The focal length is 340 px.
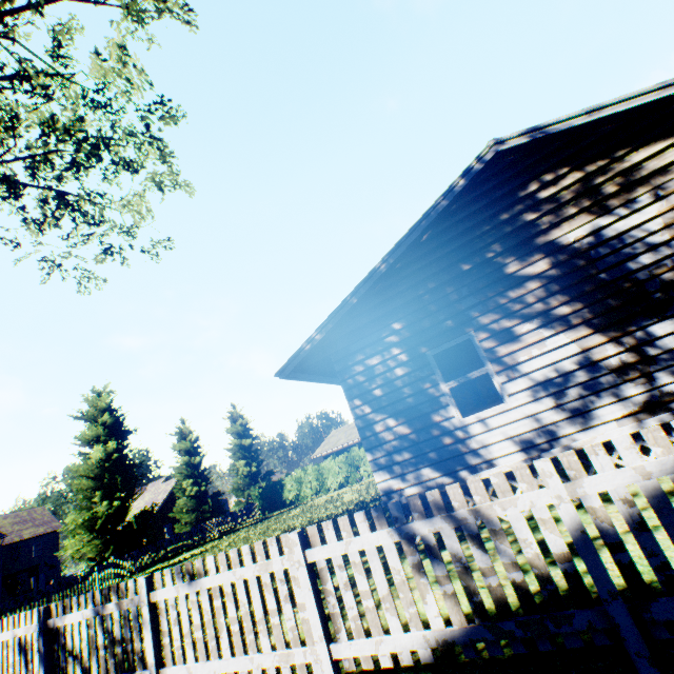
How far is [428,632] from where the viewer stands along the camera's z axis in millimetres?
2820

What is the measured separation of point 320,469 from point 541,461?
3136 centimetres

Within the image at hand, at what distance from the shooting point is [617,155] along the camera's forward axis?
20.4ft

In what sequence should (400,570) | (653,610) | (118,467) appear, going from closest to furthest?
(653,610) → (400,570) → (118,467)

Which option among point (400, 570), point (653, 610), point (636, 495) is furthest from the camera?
point (636, 495)

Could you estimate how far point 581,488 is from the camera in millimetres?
2525

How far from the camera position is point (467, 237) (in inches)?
283

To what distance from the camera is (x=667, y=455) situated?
2377 mm

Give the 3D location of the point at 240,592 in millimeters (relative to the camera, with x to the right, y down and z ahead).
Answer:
(-1070, 2836, 3742)

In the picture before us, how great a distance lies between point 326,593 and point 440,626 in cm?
108

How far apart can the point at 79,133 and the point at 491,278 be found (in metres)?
13.0

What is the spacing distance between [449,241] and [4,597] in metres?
62.9

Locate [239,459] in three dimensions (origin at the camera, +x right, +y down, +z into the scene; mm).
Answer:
(-10840, 13652, 37500)

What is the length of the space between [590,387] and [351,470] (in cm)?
2651

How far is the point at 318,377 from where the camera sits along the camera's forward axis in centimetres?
948

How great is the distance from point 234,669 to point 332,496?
2246 centimetres

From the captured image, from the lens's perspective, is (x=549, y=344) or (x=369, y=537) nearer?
(x=369, y=537)

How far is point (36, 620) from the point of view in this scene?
532 centimetres

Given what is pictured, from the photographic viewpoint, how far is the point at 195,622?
13.0 feet

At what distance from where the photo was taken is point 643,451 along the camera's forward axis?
699 cm

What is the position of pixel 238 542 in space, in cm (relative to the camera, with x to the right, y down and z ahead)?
(-506, 1058, 1731)

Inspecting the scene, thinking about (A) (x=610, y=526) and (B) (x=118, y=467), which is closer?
(A) (x=610, y=526)

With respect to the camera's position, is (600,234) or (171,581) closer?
(171,581)
